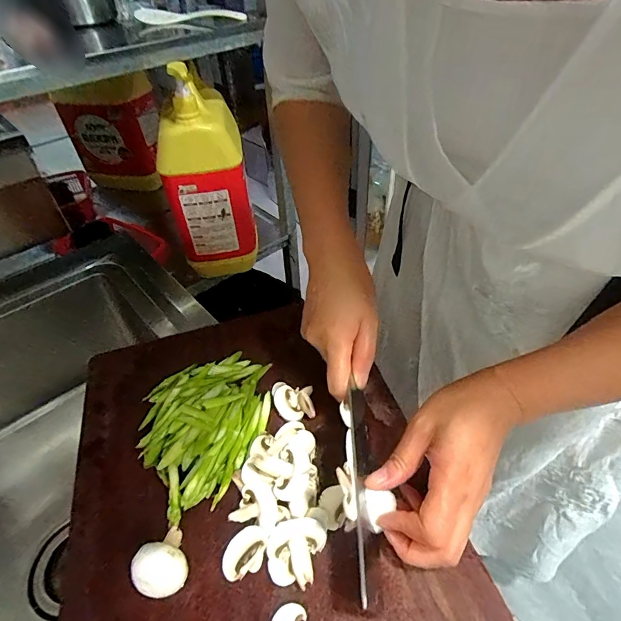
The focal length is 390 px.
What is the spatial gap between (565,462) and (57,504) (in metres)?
0.728

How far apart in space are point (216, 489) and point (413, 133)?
0.295 metres

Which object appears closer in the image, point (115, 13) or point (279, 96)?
point (279, 96)

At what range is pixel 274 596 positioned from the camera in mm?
263

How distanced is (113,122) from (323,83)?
747 millimetres

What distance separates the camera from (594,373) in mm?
271

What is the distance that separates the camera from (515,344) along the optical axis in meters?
0.433

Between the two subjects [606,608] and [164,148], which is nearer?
[164,148]

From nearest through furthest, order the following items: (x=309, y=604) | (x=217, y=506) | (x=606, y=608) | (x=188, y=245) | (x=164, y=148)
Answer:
(x=309, y=604), (x=217, y=506), (x=164, y=148), (x=188, y=245), (x=606, y=608)

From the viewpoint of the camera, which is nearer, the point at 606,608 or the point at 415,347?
the point at 415,347

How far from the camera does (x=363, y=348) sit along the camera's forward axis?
1.090 ft

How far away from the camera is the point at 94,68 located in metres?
0.494

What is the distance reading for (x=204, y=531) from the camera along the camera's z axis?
0.963 feet

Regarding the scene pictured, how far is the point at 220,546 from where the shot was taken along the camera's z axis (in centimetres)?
28.8

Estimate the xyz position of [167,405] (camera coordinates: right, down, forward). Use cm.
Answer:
(-12.6, 8.4, 34.8)

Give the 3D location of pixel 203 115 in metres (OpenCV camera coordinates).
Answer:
(-0.169, -0.307, 0.621)

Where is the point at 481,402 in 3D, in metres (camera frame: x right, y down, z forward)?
(0.120, 0.065, 0.277)

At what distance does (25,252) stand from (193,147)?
0.472 m

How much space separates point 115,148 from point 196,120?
477mm

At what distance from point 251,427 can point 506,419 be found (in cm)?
20.3

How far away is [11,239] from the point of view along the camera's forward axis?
0.798 meters

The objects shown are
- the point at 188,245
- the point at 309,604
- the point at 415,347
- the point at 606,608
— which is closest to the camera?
the point at 309,604

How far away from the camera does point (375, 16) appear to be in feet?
0.732
